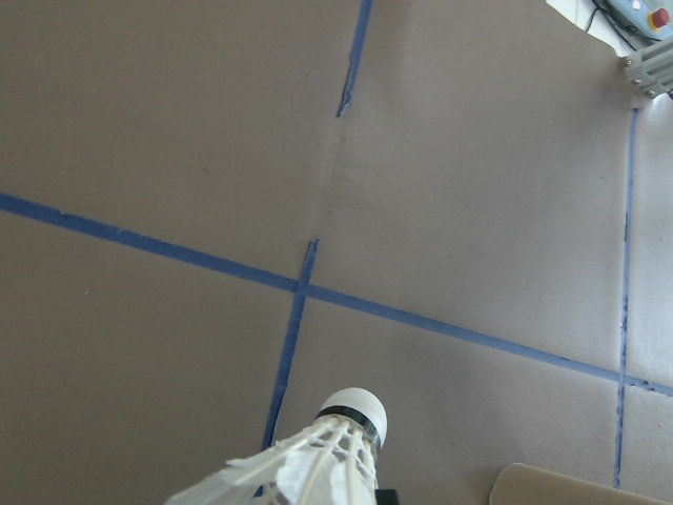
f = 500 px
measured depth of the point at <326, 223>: 15.4 in.
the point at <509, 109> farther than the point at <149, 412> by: 7.9 in.
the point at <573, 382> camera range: 19.8 in.
